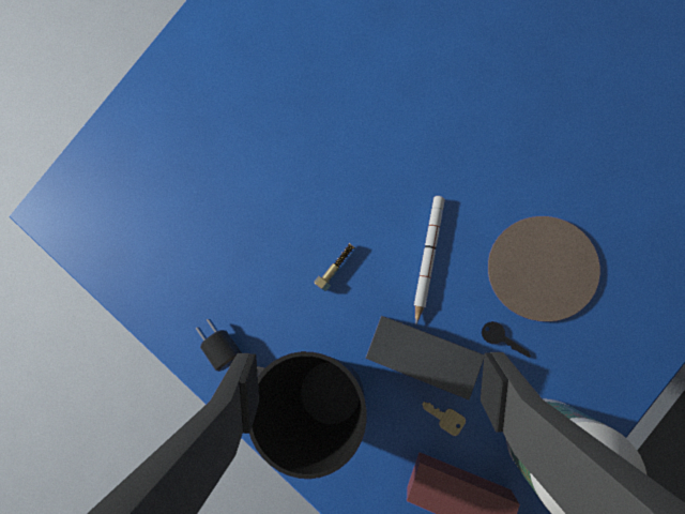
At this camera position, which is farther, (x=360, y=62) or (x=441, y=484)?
(x=360, y=62)

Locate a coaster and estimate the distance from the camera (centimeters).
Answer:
[544, 269], 41.1 centimeters

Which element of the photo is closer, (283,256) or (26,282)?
(283,256)

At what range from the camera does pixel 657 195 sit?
0.409m

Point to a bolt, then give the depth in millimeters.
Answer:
(333, 269), 432 millimeters

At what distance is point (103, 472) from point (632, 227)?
1.276 m

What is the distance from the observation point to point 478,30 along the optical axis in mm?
453

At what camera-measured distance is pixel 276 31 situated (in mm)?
485

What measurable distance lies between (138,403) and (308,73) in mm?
1024

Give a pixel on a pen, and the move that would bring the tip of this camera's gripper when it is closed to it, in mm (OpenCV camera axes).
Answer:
(428,256), offset (67, -44, 249)

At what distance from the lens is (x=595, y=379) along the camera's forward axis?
0.396 meters

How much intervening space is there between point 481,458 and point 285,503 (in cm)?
85.0

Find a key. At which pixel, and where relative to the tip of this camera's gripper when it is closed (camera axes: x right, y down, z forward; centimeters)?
(446,419), offset (8.0, 9.5, 23.4)

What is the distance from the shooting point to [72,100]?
1343 millimetres

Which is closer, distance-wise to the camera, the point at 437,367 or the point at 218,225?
the point at 437,367

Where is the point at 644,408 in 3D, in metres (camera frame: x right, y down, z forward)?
(0.248, 0.124, 0.388)

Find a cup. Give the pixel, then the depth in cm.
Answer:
(308, 414), 42.1 cm

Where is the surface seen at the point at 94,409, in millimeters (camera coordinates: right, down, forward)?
(-632, 389, 1205)

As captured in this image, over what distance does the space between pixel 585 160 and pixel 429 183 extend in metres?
0.139

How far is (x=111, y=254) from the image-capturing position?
1.567 ft

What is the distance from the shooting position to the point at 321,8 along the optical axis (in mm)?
481

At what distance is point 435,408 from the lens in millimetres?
412

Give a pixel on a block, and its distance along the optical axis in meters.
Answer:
(425, 357), 0.389 meters
